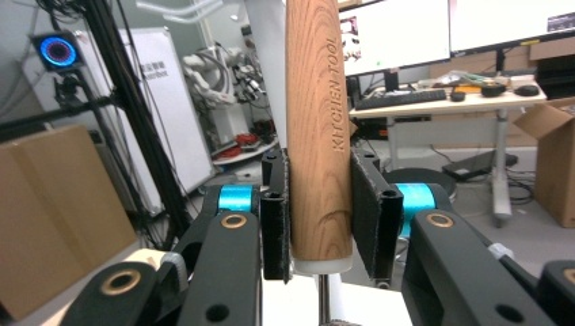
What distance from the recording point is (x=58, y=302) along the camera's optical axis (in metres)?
1.620

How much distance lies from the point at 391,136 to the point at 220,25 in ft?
6.727

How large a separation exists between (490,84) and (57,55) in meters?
1.671

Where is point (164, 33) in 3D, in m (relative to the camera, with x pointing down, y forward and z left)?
(-0.997, 2.264, 0.945)

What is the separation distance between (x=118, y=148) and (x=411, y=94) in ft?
4.713

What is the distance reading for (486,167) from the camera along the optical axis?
5.677 feet

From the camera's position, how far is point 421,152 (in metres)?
2.214

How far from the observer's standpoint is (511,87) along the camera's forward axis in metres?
1.211

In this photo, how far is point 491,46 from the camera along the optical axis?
1.271m

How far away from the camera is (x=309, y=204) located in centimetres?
9.2

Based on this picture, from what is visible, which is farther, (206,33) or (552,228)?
(206,33)

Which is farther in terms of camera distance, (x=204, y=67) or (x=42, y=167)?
(x=204, y=67)

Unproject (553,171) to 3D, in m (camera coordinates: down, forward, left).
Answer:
(0.043, 1.339, -1.221)

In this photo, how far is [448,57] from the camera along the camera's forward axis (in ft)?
4.366

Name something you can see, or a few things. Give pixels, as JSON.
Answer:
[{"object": "wooden handle", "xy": [319, 136]}]

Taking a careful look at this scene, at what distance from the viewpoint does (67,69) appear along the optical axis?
1.063 m

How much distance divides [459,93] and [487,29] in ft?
0.948

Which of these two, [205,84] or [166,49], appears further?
[205,84]
